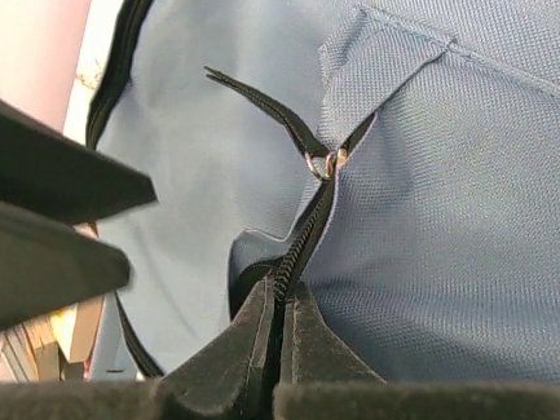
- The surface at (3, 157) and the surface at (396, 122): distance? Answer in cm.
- Approximately 14.9 cm.
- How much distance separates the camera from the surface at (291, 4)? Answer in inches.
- Approximately 9.3 in.
